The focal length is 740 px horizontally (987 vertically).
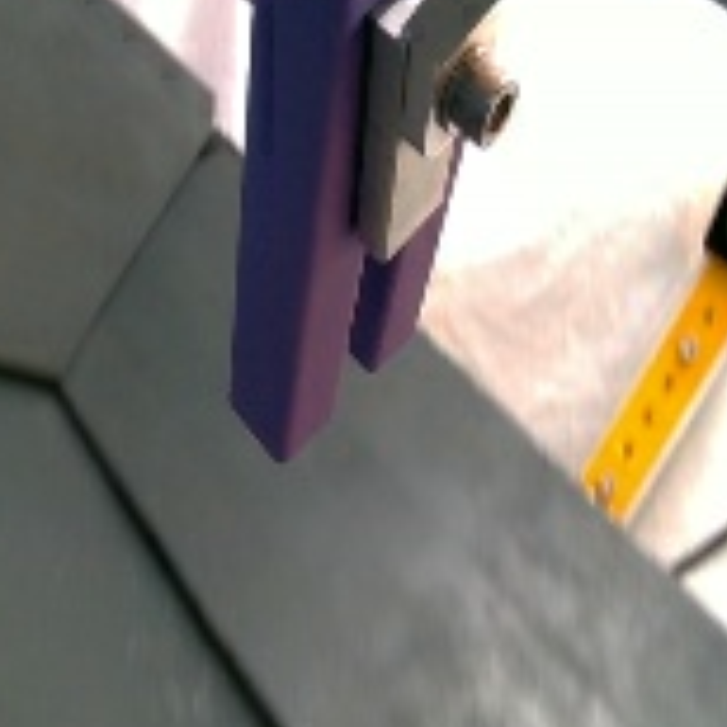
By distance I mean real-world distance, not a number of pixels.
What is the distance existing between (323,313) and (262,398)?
0.090 ft

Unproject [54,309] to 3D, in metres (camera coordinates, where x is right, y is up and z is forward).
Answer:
(-0.181, 0.024, 0.418)

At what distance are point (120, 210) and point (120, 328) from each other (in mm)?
65

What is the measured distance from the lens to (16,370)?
0.394m

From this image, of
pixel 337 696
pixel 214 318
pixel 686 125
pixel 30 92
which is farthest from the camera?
pixel 686 125

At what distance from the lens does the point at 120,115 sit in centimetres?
48.0

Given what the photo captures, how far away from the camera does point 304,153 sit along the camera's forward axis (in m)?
0.128

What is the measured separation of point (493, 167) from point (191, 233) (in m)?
0.228

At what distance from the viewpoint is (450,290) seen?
0.552 meters

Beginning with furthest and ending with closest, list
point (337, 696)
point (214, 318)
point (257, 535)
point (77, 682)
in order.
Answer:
1. point (214, 318)
2. point (257, 535)
3. point (337, 696)
4. point (77, 682)

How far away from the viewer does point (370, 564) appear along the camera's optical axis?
380 millimetres

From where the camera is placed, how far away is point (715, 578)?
0.488 m

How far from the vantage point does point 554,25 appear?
0.573 meters

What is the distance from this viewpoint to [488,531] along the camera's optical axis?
40.2cm

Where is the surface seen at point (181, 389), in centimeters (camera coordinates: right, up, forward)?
(-10.7, -1.1, 42.7)

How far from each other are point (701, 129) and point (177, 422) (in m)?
0.370

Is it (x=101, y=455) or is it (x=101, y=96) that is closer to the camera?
(x=101, y=455)

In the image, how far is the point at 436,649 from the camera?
360 mm

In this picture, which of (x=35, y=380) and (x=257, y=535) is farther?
(x=35, y=380)

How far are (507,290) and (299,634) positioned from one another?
0.874 ft

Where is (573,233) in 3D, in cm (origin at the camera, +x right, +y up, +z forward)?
(14.6, 6.9, 52.8)

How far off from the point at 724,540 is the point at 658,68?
0.794 ft

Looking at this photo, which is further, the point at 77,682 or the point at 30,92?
the point at 30,92
